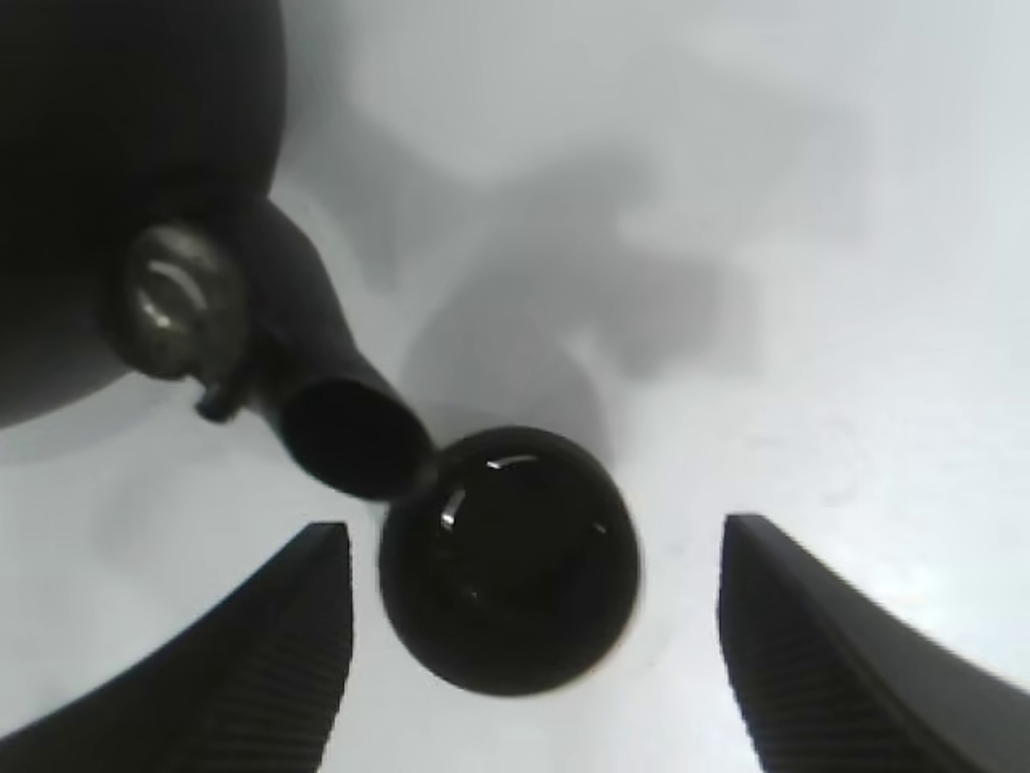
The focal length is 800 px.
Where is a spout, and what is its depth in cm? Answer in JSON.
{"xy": [227, 305], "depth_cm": 9.3}
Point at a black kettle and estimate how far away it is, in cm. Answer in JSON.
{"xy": [152, 258], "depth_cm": 9.5}
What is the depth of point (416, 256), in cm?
17.7
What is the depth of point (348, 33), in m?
0.173
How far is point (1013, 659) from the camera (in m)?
0.179
